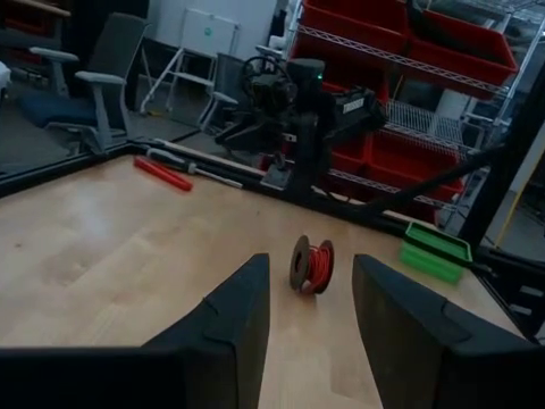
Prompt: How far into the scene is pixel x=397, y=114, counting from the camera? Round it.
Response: 220 cm

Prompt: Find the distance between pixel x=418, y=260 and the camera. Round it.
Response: 62 cm

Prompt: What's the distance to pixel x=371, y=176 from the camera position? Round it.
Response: 207 cm

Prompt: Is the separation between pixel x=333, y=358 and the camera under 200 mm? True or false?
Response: false

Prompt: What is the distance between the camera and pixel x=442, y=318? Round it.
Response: 7 cm

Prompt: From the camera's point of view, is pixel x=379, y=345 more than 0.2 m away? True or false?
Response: false

